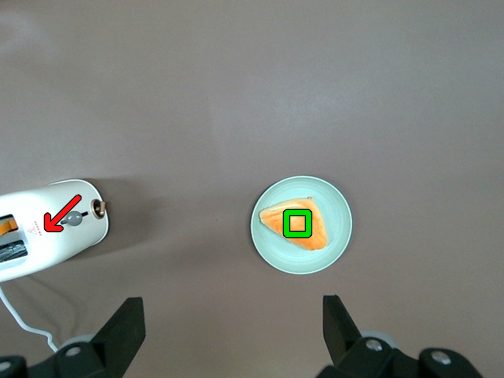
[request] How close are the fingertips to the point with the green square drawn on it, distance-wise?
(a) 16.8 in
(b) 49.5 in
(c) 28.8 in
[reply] a
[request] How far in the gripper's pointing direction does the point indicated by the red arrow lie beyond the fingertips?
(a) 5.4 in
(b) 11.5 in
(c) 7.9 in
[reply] b
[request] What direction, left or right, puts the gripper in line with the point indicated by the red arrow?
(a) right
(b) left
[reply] b
